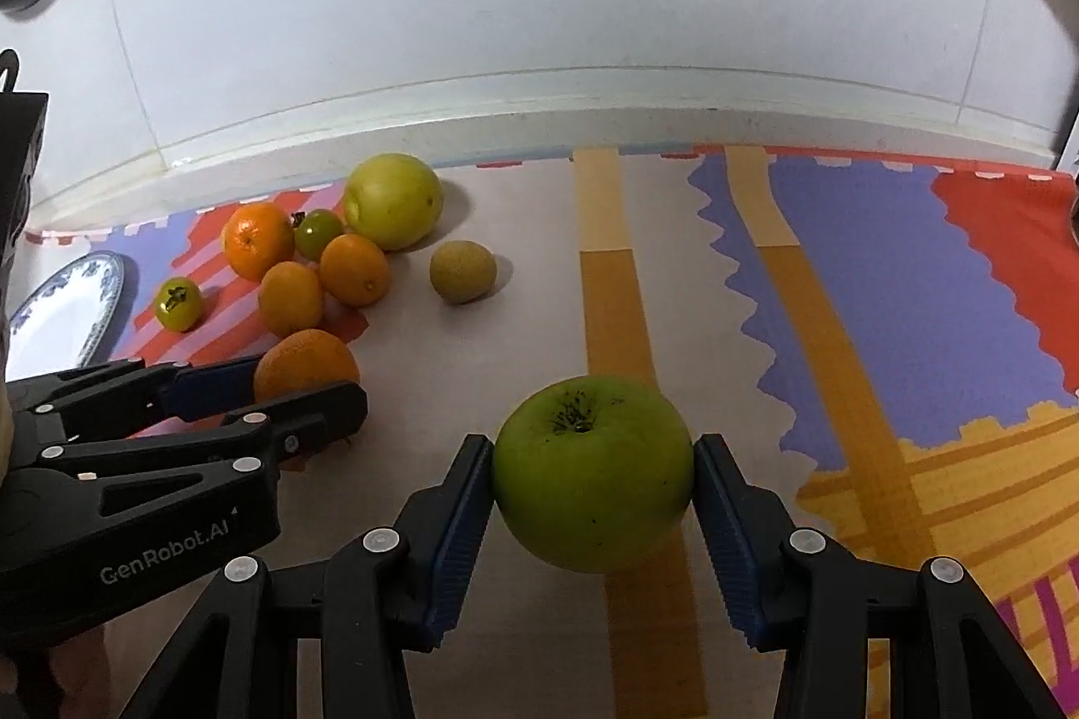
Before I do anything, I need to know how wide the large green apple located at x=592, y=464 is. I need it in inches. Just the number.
1.7
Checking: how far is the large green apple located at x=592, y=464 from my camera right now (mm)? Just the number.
96
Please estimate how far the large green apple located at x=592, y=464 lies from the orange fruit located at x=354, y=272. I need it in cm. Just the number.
15.1
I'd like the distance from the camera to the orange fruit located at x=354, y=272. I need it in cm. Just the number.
19.6
